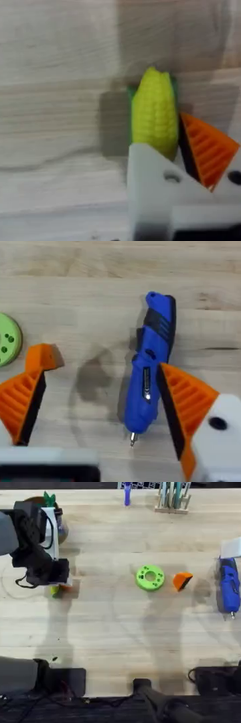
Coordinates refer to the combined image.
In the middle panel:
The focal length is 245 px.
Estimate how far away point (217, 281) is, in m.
0.37
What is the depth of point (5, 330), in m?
0.38
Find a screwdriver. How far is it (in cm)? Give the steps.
Location: (149, 365)
Edge pixels: (131, 444), (164, 295)
Apparent span = sqrt((164 - 131)^2 + (444 - 295)^2) = 153 px
True span ≈ 21.9 cm
Depth = focal length * true span / apparent span = 245 * 21.9 / 153 = 35.1 cm
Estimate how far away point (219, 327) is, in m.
0.37
